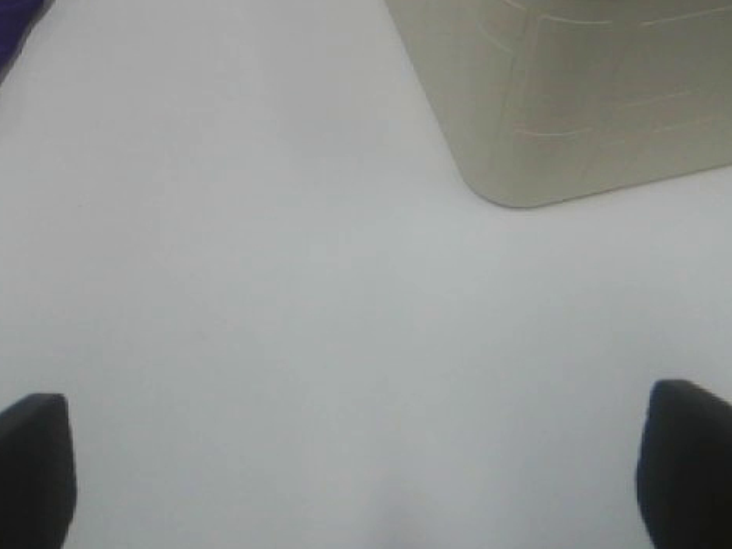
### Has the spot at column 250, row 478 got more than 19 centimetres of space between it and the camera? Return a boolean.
true

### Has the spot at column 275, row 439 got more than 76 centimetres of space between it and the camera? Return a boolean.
false

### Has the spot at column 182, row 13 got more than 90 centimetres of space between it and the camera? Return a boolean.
false

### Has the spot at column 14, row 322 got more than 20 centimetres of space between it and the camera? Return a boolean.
true

